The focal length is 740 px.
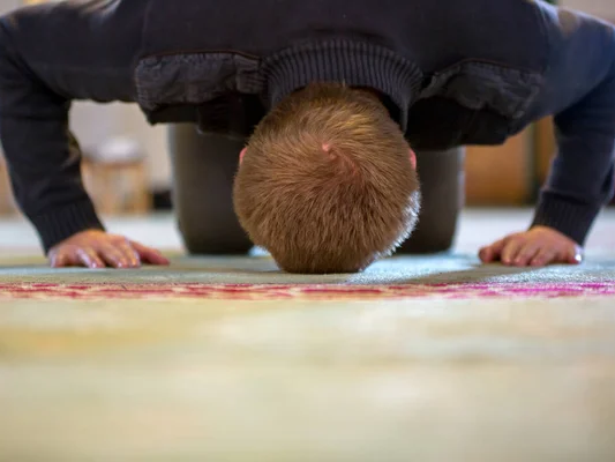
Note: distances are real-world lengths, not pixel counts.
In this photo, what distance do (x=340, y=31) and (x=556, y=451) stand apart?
65 cm

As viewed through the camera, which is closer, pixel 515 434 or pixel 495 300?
pixel 515 434

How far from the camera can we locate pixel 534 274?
0.88 m

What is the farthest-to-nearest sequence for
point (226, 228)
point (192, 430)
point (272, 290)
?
1. point (226, 228)
2. point (272, 290)
3. point (192, 430)

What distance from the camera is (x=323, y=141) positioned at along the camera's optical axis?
2.43 ft

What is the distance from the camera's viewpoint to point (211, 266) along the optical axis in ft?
3.66

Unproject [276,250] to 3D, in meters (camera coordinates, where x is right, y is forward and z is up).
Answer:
(-0.03, 0.81, -0.02)

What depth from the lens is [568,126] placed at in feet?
4.00

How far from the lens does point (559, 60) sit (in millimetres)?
1020

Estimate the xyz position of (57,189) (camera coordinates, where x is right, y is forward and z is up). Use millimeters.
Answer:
(-384, 1135, 63)

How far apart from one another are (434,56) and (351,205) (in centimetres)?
30

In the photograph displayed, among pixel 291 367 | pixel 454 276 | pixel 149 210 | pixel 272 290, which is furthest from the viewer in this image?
pixel 149 210

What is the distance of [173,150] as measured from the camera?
61.9 inches

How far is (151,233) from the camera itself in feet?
8.95

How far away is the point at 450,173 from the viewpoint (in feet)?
5.17

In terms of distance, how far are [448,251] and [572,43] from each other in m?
0.67

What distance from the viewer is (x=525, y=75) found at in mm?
994

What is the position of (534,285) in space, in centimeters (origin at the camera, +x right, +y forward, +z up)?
(22, 71, -5)

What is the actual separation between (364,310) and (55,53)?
704mm

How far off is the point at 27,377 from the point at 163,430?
0.09 metres

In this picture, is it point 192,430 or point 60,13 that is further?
point 60,13

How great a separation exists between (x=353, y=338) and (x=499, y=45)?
2.12 ft

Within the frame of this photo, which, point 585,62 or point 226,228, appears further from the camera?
point 226,228
